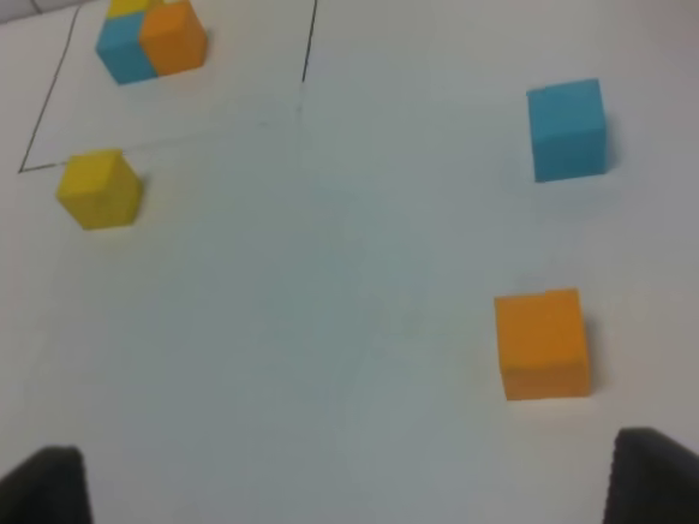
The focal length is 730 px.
<question>Someone who gets it wrong says the orange cube @ column 539, row 327 is on which side of the gripper in the camera view, right or left?
Options: left | right</question>
<answer>left</answer>
<question>Counting pixel columns from the left edge, does the orange cube @ column 539, row 327 come after the middle column?
Options: yes | no</question>
<answer>yes</answer>
<question>If I widen the canvas only on the side opposite where the small matte yellow cube @ column 100, row 189 lies relative to the gripper, do I extend the left or right edge?
Options: right | left</question>
<answer>right</answer>
<question>Sweeping upward from the bottom border of the picture, would the small matte yellow cube @ column 100, row 189 be reached after the orange cube @ column 539, row 327?
Options: yes | no</question>
<answer>yes</answer>
